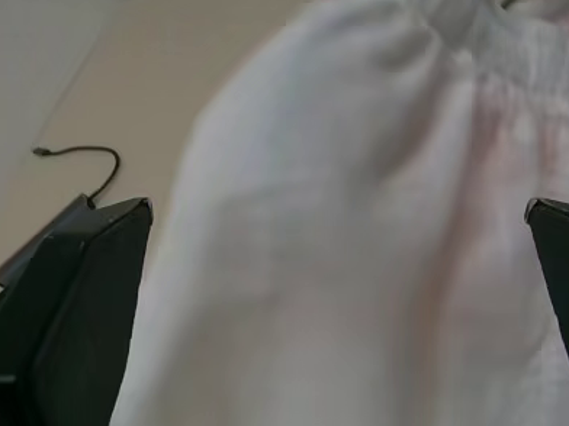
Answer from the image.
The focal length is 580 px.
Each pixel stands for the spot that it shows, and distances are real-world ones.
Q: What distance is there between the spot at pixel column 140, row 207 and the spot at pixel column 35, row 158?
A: 66.7 centimetres
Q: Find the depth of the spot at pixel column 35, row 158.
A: 70.0 centimetres
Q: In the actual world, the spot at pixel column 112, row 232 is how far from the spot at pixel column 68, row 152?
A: 63.4 centimetres
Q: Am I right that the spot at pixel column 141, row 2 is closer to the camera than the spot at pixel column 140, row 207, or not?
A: No
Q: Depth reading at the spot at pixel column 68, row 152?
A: 67.0 centimetres
